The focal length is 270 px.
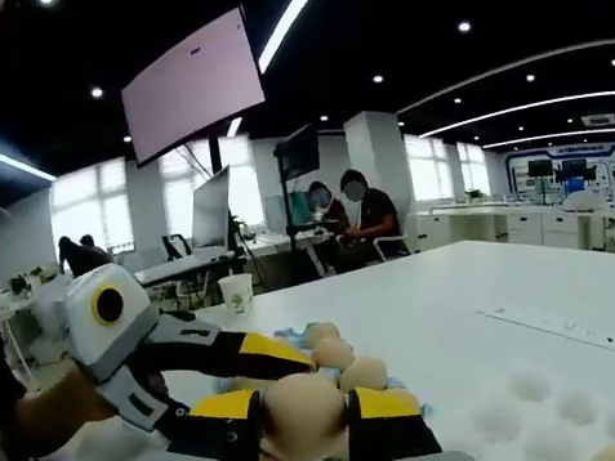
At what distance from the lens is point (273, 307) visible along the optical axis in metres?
0.576

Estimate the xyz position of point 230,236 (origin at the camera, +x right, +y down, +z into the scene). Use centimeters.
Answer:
(-21.4, 1.4, 73.6)

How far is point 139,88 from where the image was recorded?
2.517 feet

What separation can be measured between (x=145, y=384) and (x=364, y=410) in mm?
153

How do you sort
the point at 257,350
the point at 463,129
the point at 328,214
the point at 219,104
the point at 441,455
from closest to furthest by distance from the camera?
1. the point at 441,455
2. the point at 257,350
3. the point at 219,104
4. the point at 328,214
5. the point at 463,129

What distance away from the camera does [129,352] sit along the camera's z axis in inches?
6.05

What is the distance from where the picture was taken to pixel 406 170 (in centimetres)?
439.1

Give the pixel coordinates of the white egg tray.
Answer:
(557,416)

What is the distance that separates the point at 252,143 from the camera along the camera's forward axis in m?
4.714

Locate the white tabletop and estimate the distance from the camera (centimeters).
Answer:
[506, 294], 39.7 centimeters

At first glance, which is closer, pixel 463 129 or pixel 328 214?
pixel 328 214

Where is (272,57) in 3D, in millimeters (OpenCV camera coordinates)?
(-329, -1736, 2287)

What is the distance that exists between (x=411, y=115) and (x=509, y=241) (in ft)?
11.109

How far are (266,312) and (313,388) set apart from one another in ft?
1.576

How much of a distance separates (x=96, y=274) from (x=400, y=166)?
4.650 metres

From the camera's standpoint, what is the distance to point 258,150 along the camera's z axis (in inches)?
187.63

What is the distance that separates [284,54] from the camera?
269.3 centimetres

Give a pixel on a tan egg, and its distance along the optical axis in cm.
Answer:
(302,416), 8.5 cm

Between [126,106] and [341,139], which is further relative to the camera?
[341,139]

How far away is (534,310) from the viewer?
30.5cm
